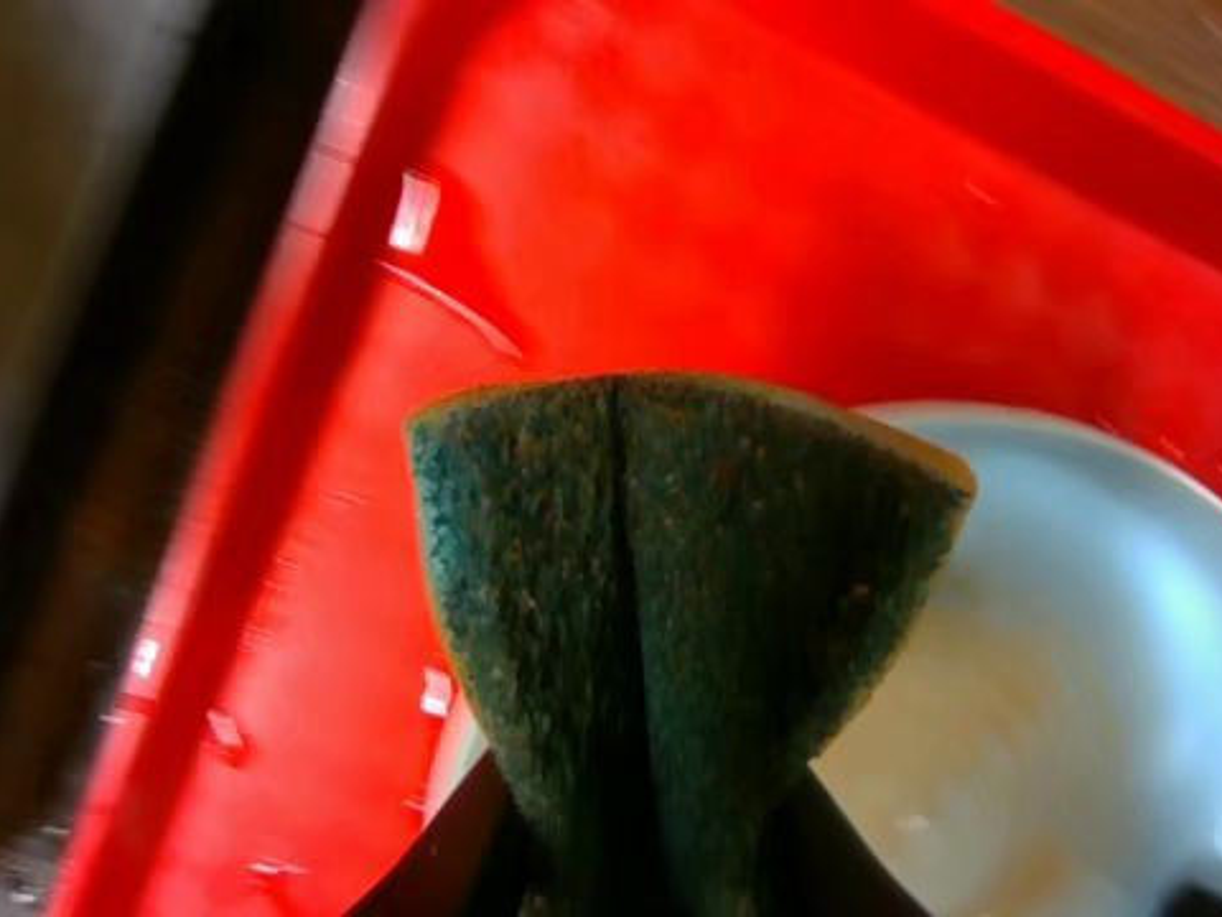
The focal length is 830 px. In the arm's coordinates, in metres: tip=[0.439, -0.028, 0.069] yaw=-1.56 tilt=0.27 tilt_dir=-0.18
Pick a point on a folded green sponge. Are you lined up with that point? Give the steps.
Folded green sponge: pixel (681, 587)
Spot straight below the gripper: (624, 552)
Offset right in the image ~ 0.002 m
Offset up in the image ~ 0.029 m, ignoring height (the point only appears below the landing spot because of the viewpoint)
Image right, in the arm's axes = (cos(yaw), sin(yaw)) = (cos(-1.56), sin(-1.56)) = (0.011, -1.000)
Image up, in the arm's axes = (-sin(yaw), cos(yaw)) = (1.000, 0.011)
Move = offset right * image right + offset up * image up = 0.002 * (0.011, -1.000) + 0.029 * (1.000, 0.011) = (0.029, -0.002) m
Goal = tip + move = (0.439, -0.028) + (0.029, -0.002) = (0.468, -0.030) m
Length of the move = sqrt(0.029**2 + (-0.002)**2) = 0.029 m
Lined up (within 0.02 m)? 0.029 >= 0.02, so no
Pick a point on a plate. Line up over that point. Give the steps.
Plate: pixel (1103, 689)
Spot straight below the gripper: (624, 552)
Offset right in the image ~ 0.106 m
Offset up in the image ~ -0.032 m
Image right, in the arm's axes = (cos(yaw), sin(yaw)) = (cos(-1.56), sin(-1.56)) = (0.011, -1.000)
Image up, in the arm's axes = (-sin(yaw), cos(yaw)) = (1.000, 0.011)
Move = offset right * image right + offset up * image up = 0.106 * (0.011, -1.000) + (-0.032) * (1.000, 0.011) = (-0.031, -0.106) m
Goal = tip + move = (0.439, -0.028) + (-0.031, -0.106) = (0.408, -0.134) m
Length of the move = sqrt((-0.031)**2 + (-0.106)**2) = 0.110 m
Lined up already (within 0.02 m)? 0.110 >= 0.02, so no
